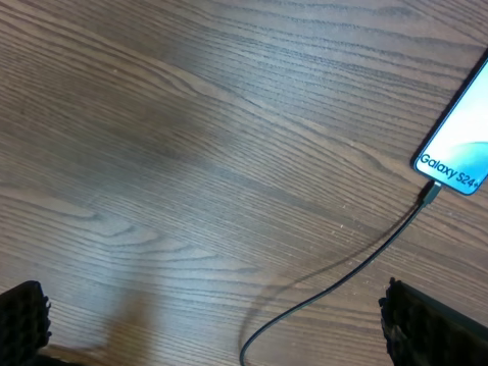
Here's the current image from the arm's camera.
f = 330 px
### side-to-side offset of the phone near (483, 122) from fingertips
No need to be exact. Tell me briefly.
Roughly 26 cm to the right for the phone near (483, 122).

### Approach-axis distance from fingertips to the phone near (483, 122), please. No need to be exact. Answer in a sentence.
That'd be 23 cm.

